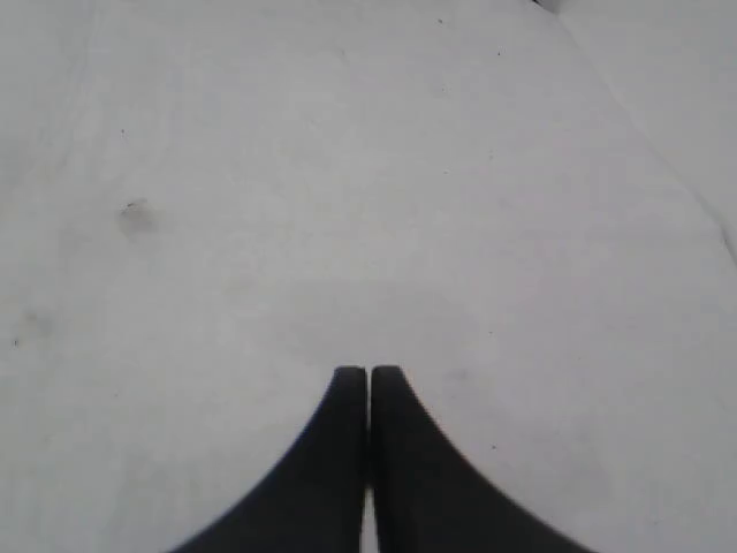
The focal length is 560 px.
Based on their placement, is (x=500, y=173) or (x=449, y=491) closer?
(x=449, y=491)

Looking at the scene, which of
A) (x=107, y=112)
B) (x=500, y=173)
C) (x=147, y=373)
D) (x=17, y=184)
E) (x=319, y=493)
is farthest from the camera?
(x=500, y=173)

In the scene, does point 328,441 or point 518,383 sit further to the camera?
point 518,383

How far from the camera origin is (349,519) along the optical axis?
0.217 feet

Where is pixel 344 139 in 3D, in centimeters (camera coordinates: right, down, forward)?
(-1.5, -6.6, 33.7)

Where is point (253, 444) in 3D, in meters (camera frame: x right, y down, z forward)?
(-0.042, 0.070, 0.205)

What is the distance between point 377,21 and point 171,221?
26.6cm

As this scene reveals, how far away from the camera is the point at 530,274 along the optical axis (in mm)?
304

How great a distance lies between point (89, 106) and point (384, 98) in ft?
0.581

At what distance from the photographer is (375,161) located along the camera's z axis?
331 millimetres

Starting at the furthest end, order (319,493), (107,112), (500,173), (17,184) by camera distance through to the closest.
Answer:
(500,173) → (107,112) → (17,184) → (319,493)

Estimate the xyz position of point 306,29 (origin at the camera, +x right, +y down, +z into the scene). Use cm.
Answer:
(-4.5, -15.9, 40.8)

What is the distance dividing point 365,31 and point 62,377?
327 millimetres

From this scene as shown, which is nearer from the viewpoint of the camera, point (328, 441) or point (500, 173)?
point (328, 441)

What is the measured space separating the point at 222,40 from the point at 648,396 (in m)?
0.323

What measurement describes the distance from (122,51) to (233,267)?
17.1 centimetres

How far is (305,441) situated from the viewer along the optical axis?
0.280ft

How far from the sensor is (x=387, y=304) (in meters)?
0.264

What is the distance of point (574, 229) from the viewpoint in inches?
13.19

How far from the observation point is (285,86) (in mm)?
355

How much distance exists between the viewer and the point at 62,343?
0.692ft

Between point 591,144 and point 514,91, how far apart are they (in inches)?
2.88

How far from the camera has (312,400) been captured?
0.728 feet
